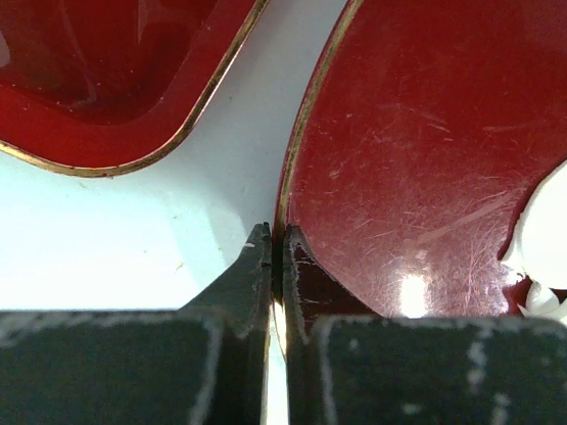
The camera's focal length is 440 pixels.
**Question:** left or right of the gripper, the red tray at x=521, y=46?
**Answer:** right

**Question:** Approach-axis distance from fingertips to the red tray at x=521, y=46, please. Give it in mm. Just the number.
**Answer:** 45

